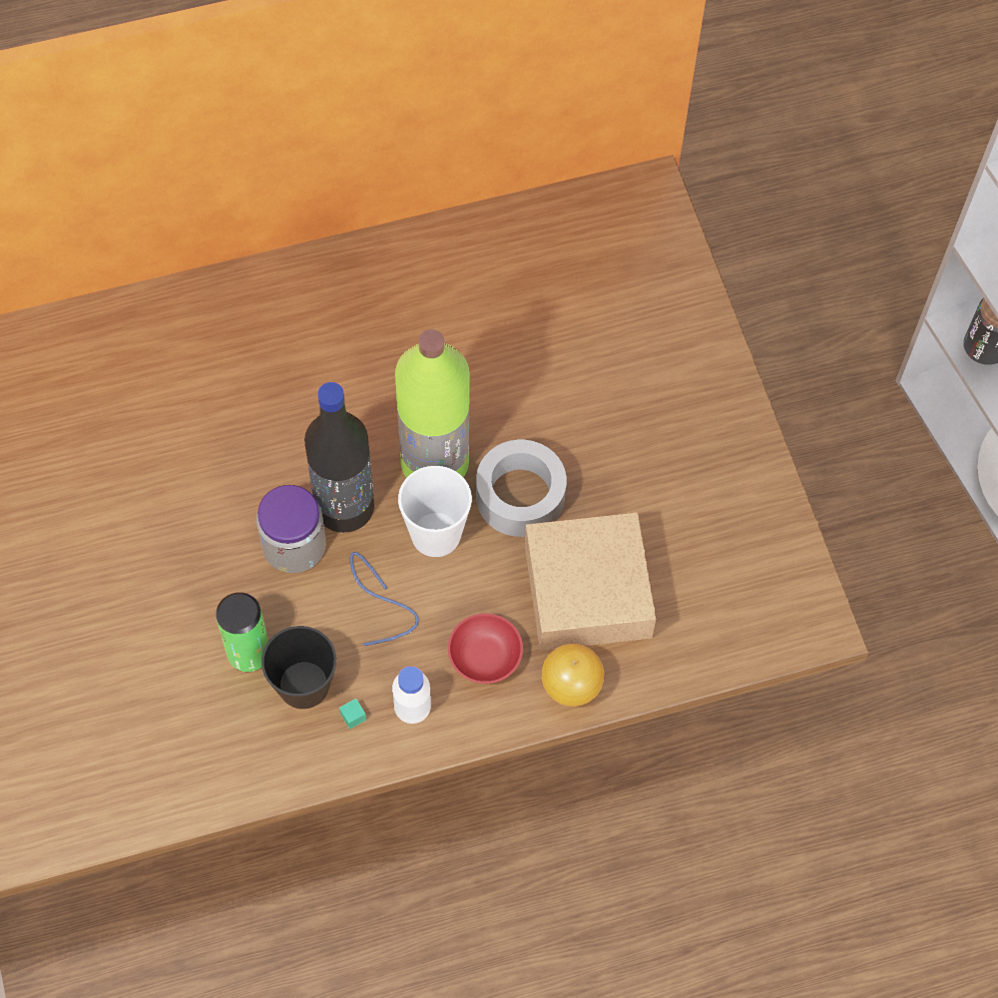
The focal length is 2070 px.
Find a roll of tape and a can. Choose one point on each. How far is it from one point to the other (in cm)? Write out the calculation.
Roll of tape: pixel (520, 460), depth: about 264.4 cm
Can: pixel (242, 631), depth: about 242.5 cm
Offset in the image plane: about 38.6 cm
Depth offset = 264.4 - 242.5 = 21.9 cm
Distance = sqrt(offset in the image plane^2 + depth offset^2) = sqrt(38.6^2 + 21.9^2) = 44.4 cm
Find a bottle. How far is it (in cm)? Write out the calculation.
Location: (339, 463)
Edges: (307, 460), (370, 453)
Size in the image = sqrt((370 - 307)^2 + (460 - 453)^2) = 63 px
True size: about 7.5 cm
Depth = focal length * true size / size in the image = 2070 * 7.5 / 63 = 246.4 cm
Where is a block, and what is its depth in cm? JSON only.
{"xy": [352, 714], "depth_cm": 249.8}
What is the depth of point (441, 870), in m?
3.099
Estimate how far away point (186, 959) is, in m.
3.037
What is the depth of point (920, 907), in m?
3.086
